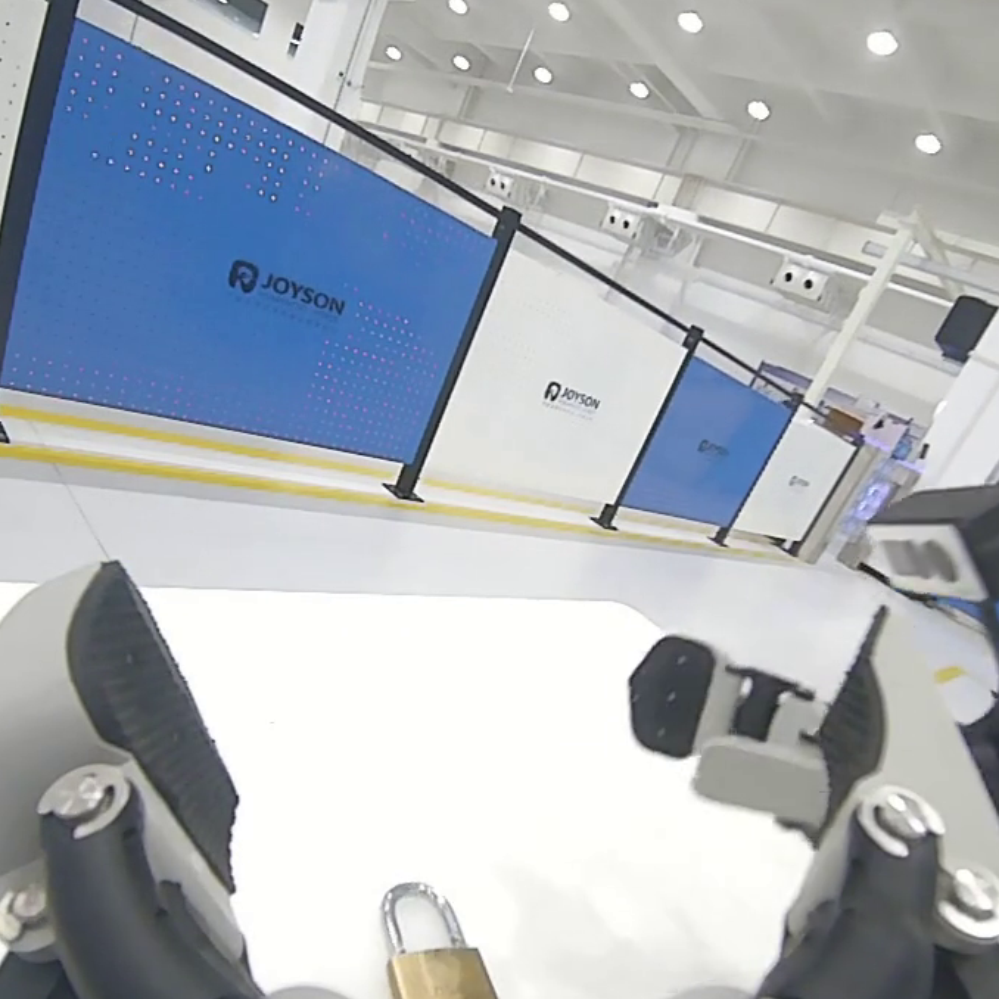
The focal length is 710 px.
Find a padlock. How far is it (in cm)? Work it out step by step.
Pixel: (439, 968)
Endpoints: (388, 976), (467, 944)
Span in pixels = √((467 − 388)² + (976 − 944)²) = 85 px
True span ≈ 3.7 cm
Depth = focal length × true span / span in pixels = 710 × 3.7 / 85 = 30.9 cm
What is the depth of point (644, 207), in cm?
666.4
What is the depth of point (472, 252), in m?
2.537
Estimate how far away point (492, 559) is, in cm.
264.4
